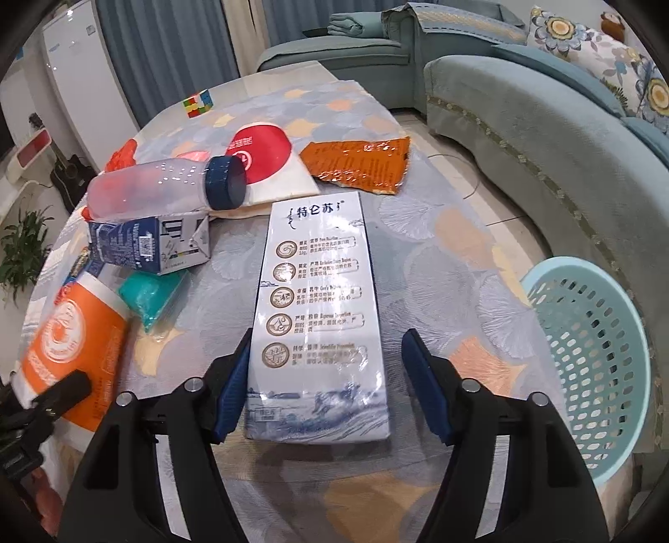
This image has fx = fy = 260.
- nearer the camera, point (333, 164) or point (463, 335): point (463, 335)
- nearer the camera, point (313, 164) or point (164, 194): point (164, 194)
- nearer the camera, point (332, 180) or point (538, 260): point (332, 180)
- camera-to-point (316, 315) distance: 10.5 cm
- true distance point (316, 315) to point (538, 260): 75.7 cm
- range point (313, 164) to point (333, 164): 1.9 cm
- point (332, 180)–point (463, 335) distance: 15.6 cm
